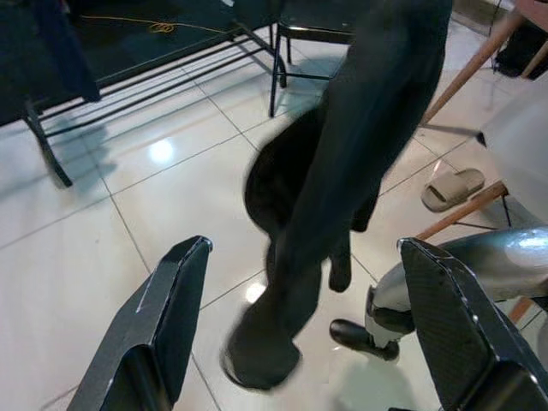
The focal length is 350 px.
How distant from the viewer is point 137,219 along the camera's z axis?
107.0 centimetres

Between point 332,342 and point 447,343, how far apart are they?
0.850 metres

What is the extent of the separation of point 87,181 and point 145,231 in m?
0.303

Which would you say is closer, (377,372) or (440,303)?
(440,303)

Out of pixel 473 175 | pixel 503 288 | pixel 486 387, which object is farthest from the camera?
pixel 473 175

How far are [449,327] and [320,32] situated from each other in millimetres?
1059

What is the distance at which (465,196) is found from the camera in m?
1.085

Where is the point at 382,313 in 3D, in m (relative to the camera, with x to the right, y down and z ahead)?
(0.173, 0.181, 0.573)

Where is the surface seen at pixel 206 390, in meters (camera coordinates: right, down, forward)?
(-0.163, 0.430, 0.800)

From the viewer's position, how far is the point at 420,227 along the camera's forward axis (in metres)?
1.058

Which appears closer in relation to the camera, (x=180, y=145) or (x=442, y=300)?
(x=442, y=300)

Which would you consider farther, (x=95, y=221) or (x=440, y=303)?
(x=95, y=221)

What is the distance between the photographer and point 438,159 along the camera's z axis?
121.9cm

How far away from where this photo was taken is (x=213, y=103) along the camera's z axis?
1.391 meters

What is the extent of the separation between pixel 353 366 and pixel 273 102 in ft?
3.064

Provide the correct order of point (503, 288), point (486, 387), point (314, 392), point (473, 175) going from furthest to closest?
point (473, 175) > point (314, 392) > point (503, 288) > point (486, 387)

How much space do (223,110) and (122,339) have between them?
1.368 meters

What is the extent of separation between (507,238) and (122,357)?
0.483 meters

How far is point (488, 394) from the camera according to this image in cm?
7.1

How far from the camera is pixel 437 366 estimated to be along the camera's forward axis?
8.5 cm

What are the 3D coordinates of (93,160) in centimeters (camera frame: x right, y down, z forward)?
(-64.0, -15.2, 121.0)

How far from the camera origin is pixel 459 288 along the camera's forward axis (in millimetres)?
78

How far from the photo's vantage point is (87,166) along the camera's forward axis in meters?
1.192
